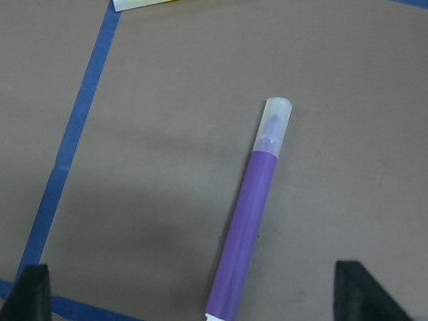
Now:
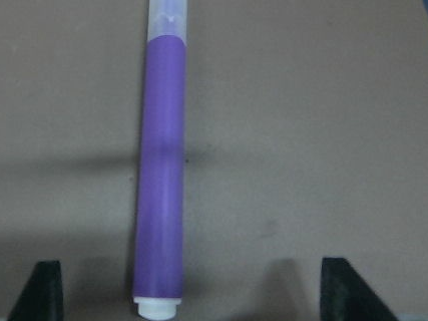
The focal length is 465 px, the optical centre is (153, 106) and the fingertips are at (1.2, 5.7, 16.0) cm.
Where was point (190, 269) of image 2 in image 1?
[242, 307]
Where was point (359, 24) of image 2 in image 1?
[408, 171]
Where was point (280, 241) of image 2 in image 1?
[305, 306]
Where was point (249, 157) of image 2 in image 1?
[299, 245]
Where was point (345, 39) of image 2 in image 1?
[393, 179]
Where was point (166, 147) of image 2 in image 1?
[248, 222]
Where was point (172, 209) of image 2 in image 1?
[243, 261]
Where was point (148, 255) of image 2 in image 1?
[220, 287]
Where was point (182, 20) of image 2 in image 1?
[279, 142]
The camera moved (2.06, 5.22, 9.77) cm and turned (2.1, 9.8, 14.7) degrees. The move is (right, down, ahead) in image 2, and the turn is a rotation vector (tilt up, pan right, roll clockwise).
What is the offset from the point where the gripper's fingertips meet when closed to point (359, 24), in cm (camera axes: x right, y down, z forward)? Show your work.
Same point in image 1: (408, 171)
Lens distortion: small
Without the rotation = (408, 171) rotated by (-2.1, -9.8, -14.7) degrees = (323, 130)
Shift in y = 130 - 24 = 106 px
Pixels from centre = 130 - 106 = 24 px
Depth = (focal length * move down - pixels from centre * move ahead) / shift = (465 * 5.22 - 24 * 9.77) / 106 = (2427.3 - 234.48) / 106 = 2192.82 / 106 = 20.7 cm
Right of the camera = (x - centre x) * depth / focal length = (359 - 153) * 20.7 / 465 = 9.2 cm
Down from the camera = (y - centre y) * depth / focal length = (24 - 106) * 20.7 / 465 = -3.7 cm
From the fingertips = (right, down, depth) - fingertips = (9.2, -3.7, 20.7) - (1.2, 5.7, 16.0) = (8.0, -9.4, 4.7) cm
Between the fingers? no
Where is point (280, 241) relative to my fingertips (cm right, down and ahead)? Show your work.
Same point in image 1: (305, 306)
Lens distortion: small
Without the rotation = (305, 306) rotated by (-2.1, -9.8, -14.7) degrees = (269, 282)
Shift in y = 282 - 241 = 41 px
Pixels from centre = 282 - 106 = 176 px
Depth = (focal length * move down - pixels from centre * move ahead) / shift = (465 * 5.22 - 176 * 9.77) / 41 = (2427.3 - 1719.52) / 41 = 707.78 / 41 = 17.3 cm
Right of the camera = (x - centre x) * depth / focal length = (280 - 153) * 17.3 / 465 = 4.7 cm
Down from the camera = (y - centre y) * depth / focal length = (241 - 106) * 17.3 / 465 = 5.0 cm
From the fingertips = (right, down, depth) - fingertips = (4.7, 5.0, 17.3) - (1.2, 5.7, 16.0) = (3.5, -0.7, 1.3) cm
Between the fingers? maybe
